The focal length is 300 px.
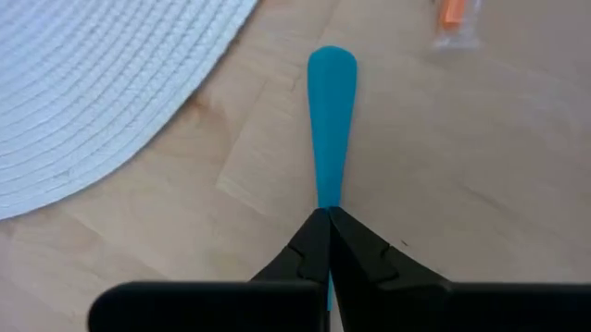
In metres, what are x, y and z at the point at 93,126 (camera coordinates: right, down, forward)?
(-0.080, -0.016, 0.118)

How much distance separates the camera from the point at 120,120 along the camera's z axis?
0.116 metres

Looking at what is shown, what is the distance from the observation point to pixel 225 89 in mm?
112

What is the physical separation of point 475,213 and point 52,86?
0.169 meters

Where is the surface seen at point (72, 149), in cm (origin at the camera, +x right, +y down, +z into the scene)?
(-9.0, -0.7, 12.1)

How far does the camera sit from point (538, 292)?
3.4 centimetres

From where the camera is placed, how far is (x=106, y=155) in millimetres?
121

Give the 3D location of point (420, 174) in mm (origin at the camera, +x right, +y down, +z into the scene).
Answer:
(45, 3, 108)

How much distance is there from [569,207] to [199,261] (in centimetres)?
13.9

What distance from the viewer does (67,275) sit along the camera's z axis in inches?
5.35

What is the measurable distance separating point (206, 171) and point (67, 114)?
61 mm

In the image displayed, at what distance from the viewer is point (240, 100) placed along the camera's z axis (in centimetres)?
11.2

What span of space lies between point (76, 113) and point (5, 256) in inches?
3.22

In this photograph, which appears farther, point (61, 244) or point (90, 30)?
point (61, 244)

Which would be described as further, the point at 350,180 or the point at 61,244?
the point at 61,244

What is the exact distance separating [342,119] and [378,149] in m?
0.017

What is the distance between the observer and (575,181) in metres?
0.101

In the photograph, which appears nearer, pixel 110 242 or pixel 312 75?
pixel 312 75

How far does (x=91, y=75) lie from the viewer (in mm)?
116

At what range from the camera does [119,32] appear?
0.364 feet

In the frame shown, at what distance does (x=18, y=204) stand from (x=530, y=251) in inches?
8.18
